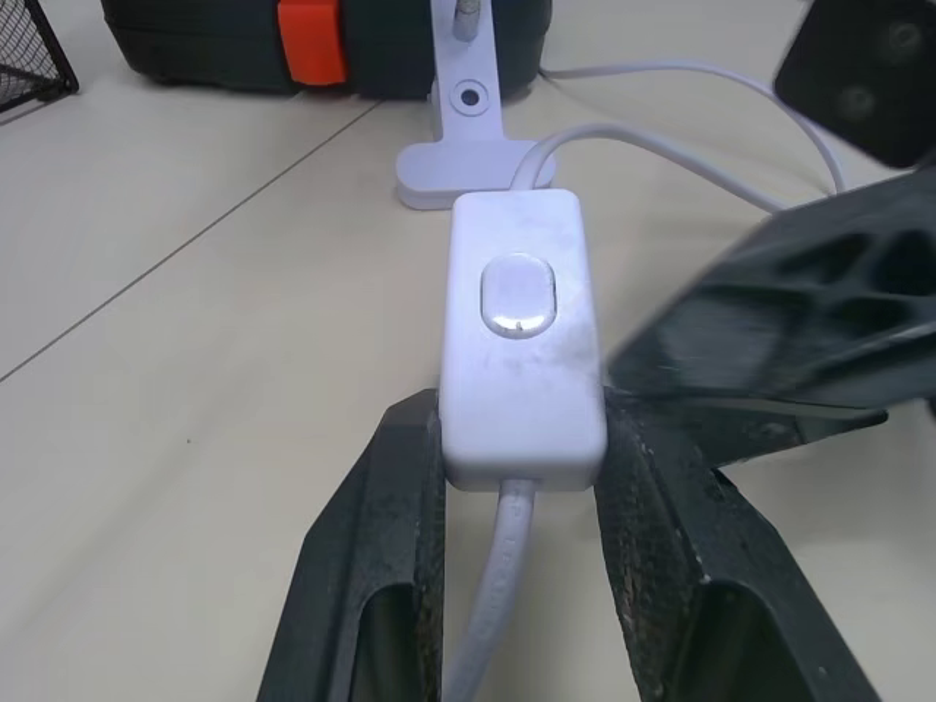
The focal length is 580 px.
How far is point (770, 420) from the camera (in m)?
0.090
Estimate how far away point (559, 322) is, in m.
0.090
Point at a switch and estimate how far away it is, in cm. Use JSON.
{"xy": [519, 329], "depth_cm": 8.9}
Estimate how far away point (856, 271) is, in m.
0.081
